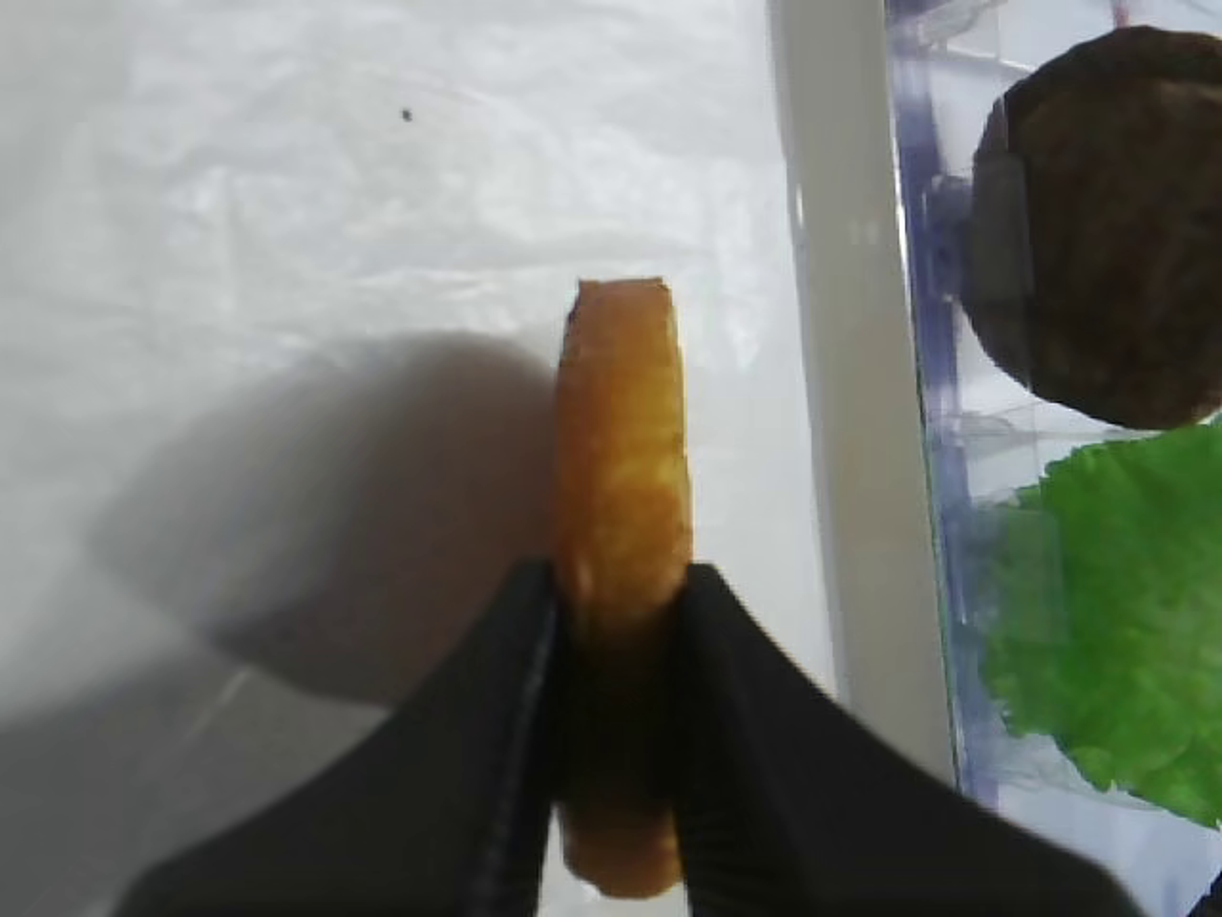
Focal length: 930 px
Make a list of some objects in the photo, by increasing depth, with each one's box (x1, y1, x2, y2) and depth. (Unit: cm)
- clear plastic container: [0, 0, 834, 917], 15.6 cm
- green lettuce: [981, 426, 1222, 827], 27.2 cm
- clear plastic container: [888, 0, 1222, 917], 28.7 cm

